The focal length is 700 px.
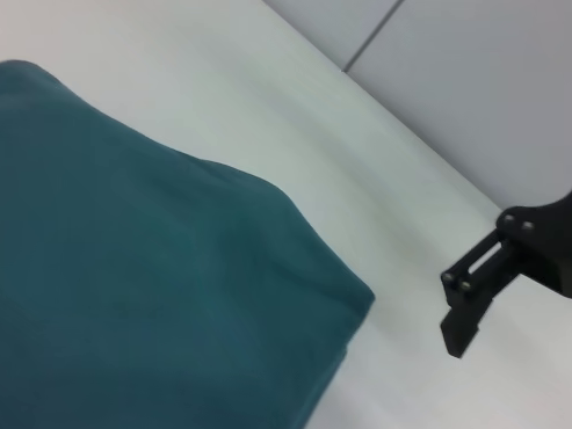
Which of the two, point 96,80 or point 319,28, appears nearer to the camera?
point 96,80

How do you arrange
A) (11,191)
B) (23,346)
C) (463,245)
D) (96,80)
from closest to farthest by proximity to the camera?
(23,346)
(11,191)
(96,80)
(463,245)

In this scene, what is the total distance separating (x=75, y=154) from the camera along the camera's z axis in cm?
38.6

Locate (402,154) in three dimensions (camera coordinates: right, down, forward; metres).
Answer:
(0.116, -0.060, 0.714)

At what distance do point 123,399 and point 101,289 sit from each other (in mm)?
59

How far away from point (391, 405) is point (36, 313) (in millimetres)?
204

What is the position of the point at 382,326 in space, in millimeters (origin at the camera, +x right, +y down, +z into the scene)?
(61, 71, 453)

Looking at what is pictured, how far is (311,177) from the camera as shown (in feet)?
1.804

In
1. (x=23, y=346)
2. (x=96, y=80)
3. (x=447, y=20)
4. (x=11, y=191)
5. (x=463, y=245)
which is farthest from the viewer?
(x=447, y=20)

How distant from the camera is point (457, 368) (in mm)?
472

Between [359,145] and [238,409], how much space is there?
38.4cm

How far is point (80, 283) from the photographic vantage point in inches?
12.59

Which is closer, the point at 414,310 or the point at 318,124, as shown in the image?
the point at 414,310

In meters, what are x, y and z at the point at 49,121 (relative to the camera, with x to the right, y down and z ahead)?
(-0.132, -0.052, 0.392)

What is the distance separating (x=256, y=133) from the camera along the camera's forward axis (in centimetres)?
54.8

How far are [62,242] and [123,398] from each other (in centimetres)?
8.6

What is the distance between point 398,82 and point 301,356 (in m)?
0.495

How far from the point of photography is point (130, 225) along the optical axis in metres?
0.369

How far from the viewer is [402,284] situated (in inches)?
20.10

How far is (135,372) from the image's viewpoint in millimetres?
299

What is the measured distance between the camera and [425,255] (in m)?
0.571

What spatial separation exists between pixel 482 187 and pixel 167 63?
1.336ft

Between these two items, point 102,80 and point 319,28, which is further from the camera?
point 319,28
